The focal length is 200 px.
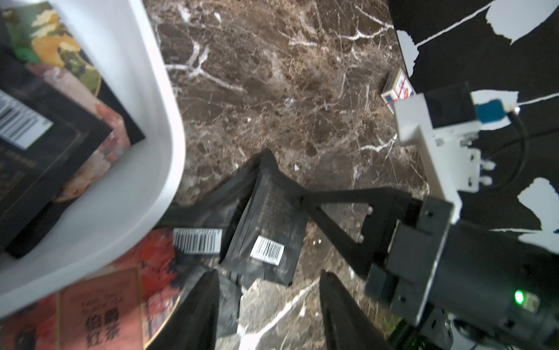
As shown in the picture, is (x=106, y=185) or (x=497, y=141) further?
(x=497, y=141)

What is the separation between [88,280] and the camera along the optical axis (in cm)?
11.0

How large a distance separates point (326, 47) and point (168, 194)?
0.27m

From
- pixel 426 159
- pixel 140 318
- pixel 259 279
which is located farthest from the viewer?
pixel 259 279

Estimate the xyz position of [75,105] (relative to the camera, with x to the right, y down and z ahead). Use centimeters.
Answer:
(-10.9, -3.3, 10.7)

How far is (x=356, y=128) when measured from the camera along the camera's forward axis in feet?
0.90

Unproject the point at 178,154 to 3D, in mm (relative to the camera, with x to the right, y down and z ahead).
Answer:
(-46, -7, 93)

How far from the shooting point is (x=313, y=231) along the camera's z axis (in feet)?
0.69

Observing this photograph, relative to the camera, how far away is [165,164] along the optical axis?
94 mm

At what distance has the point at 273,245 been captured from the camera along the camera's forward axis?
0.18 metres

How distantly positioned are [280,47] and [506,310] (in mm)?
252

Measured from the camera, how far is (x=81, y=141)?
0.11 m

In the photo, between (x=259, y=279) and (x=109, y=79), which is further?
(x=259, y=279)

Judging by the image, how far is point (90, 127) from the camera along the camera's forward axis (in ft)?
0.36

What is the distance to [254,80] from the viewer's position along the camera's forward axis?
198mm

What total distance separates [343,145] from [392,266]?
167 mm

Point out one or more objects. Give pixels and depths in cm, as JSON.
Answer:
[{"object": "black tea bag", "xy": [265, 231], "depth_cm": 17.4}]

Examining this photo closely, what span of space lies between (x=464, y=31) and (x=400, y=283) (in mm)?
486
